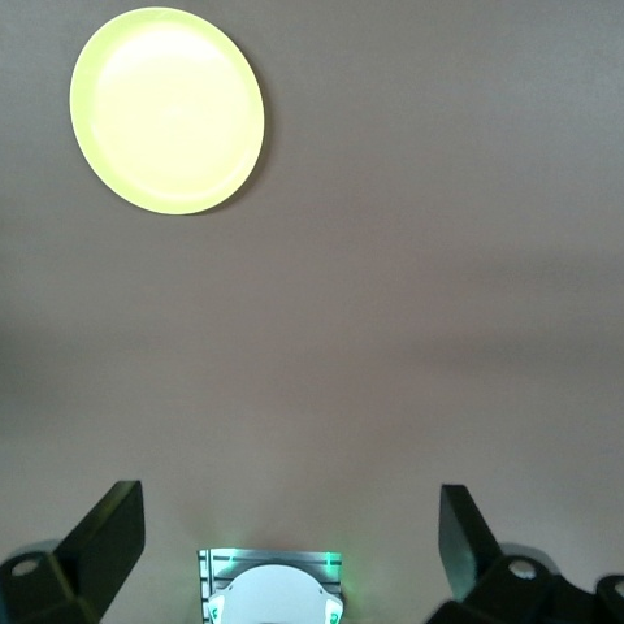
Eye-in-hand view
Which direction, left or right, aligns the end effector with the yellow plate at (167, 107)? left
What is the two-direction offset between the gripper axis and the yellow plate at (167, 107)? 14.6 cm left, 22.3 cm up
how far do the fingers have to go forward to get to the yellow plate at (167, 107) about 35.6 cm
